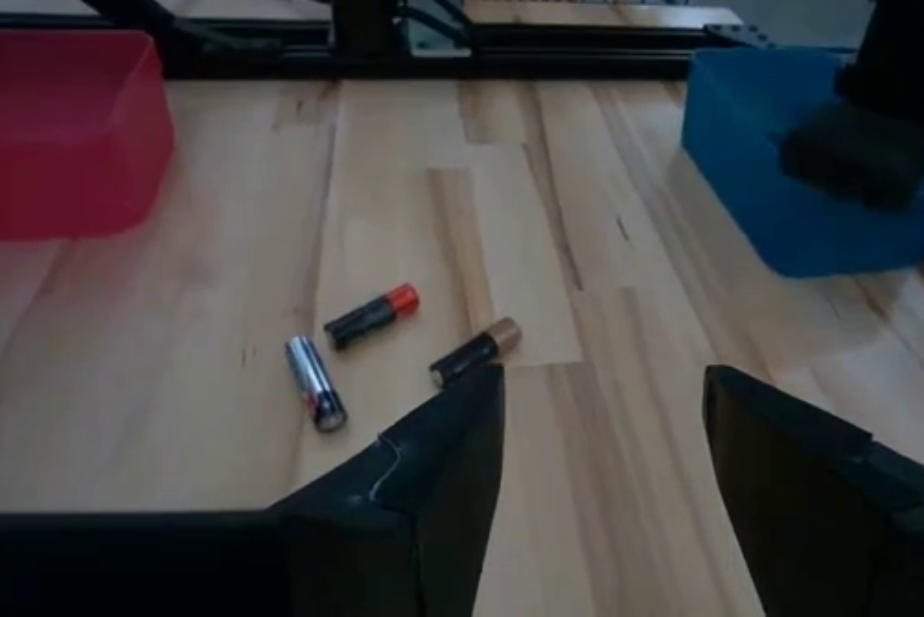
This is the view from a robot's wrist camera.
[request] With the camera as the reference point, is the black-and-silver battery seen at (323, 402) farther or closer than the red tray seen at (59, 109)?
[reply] closer
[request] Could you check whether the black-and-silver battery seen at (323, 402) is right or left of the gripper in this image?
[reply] left
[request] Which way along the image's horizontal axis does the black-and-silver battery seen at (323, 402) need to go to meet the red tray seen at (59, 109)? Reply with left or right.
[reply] left
